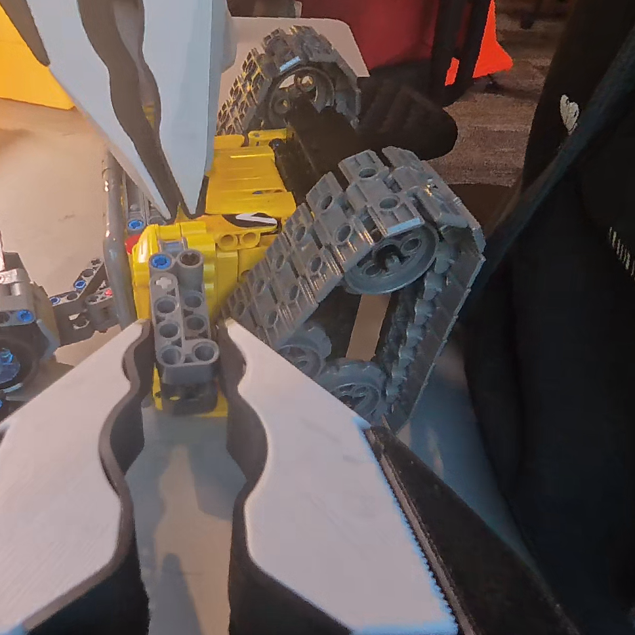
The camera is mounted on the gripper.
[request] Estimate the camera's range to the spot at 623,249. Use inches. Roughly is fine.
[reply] 8in
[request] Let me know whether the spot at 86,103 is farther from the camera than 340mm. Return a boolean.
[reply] false
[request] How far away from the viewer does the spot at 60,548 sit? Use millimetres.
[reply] 64mm
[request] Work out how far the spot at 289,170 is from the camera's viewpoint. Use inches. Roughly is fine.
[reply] 9in
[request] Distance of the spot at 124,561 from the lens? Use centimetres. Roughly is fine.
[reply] 7cm
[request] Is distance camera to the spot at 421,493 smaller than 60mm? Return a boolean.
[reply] false
